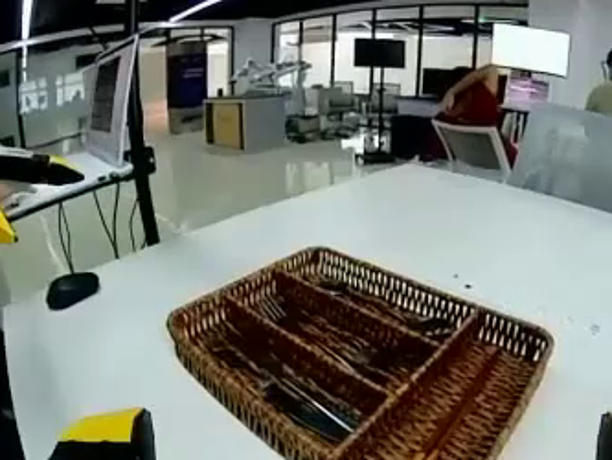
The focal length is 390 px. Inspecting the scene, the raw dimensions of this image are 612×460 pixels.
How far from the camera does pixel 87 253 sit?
2.719 meters

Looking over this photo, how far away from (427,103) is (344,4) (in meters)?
2.703

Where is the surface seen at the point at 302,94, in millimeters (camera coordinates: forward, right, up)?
(5871, -103, 2123)

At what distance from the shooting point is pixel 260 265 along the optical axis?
629mm

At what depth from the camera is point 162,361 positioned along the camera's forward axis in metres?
0.419

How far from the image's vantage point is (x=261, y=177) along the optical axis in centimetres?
429.0

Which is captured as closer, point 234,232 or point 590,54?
point 234,232

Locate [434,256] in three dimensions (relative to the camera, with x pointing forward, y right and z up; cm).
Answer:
(62.7, 21.6, -4.4)

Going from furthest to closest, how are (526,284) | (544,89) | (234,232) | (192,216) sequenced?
1. (192,216)
2. (544,89)
3. (234,232)
4. (526,284)

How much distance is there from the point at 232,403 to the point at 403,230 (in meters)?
0.505

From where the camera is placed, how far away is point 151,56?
19.808 ft

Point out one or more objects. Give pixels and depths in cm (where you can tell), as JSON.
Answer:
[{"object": "dark mouse", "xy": [76, 291], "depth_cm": 53.8}, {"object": "tray", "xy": [298, 437], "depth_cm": 26.3}, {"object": "pole", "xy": [136, 92]}]

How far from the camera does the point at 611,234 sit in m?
0.667

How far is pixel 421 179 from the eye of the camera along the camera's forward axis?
41.90 inches

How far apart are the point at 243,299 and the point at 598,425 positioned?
44.1 cm

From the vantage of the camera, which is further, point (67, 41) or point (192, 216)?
point (67, 41)

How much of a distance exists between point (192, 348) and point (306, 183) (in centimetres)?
371.3

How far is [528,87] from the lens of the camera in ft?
8.276
